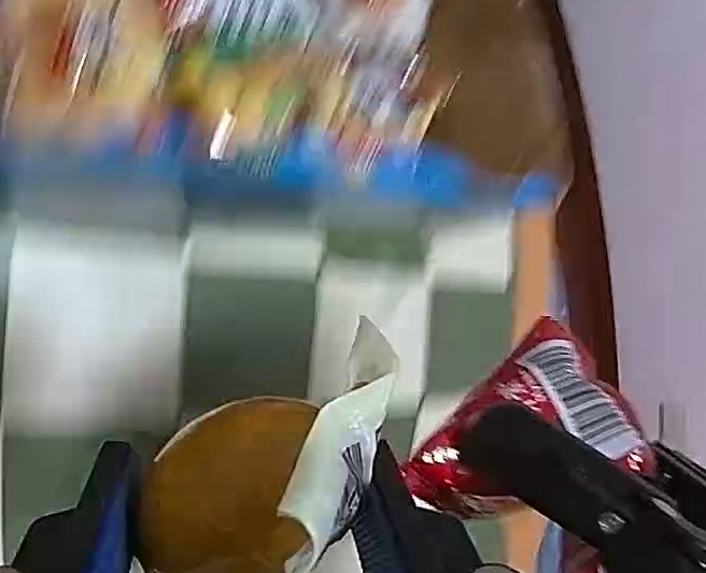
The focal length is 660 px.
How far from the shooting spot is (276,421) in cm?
10.3

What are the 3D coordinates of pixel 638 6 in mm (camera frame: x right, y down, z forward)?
(806, -742, 1561)

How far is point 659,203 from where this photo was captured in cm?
159.5

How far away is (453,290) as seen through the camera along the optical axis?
0.356m

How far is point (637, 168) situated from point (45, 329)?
5.586 ft

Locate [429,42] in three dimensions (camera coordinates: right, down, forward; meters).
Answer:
(0.038, -0.112, 0.289)

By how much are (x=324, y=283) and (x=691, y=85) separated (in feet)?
5.118

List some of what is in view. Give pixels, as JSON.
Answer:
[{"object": "clear wrapper", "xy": [226, 506]}]

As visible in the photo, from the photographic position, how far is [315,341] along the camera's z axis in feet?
0.977

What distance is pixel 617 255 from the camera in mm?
1715

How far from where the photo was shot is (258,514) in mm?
90

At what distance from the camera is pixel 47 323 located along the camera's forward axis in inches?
8.80

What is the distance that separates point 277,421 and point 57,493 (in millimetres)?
165

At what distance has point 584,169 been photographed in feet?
5.772
